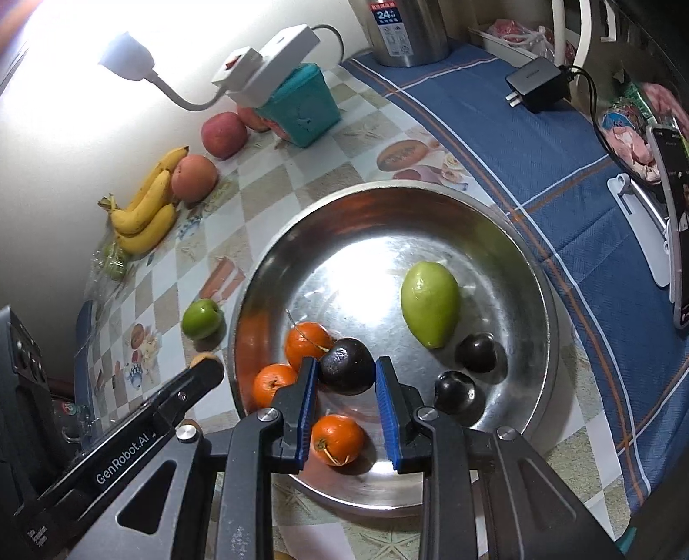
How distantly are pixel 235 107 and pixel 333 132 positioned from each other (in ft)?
0.68

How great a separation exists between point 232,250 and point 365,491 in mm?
263

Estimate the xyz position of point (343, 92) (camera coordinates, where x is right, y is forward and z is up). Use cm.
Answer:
(-0.1, 31.5, 27.1)

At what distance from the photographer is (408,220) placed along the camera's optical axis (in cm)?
19.9

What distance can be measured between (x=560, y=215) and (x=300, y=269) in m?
0.23

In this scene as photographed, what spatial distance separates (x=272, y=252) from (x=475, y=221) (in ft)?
0.52

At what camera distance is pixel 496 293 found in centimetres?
16.3

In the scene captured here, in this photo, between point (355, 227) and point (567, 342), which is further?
point (355, 227)

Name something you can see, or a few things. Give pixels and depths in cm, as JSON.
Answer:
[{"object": "steel bowl", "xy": [536, 275], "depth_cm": 13.0}, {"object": "oranges", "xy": [307, 345], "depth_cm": 17.5}, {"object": "green mango", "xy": [429, 308], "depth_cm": 14.9}, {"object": "dark plum", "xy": [346, 364], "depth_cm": 11.4}]

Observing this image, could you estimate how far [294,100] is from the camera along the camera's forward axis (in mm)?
233

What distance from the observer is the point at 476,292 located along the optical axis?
0.17 metres

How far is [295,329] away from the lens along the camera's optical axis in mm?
184

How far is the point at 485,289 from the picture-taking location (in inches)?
6.66

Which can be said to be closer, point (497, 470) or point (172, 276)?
point (497, 470)

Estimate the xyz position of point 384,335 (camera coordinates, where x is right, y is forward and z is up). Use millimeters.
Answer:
(29, 188, -40)

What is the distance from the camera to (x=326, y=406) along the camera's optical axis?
18.6 cm

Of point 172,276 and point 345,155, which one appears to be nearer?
point 345,155

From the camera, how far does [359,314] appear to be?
20.1 centimetres
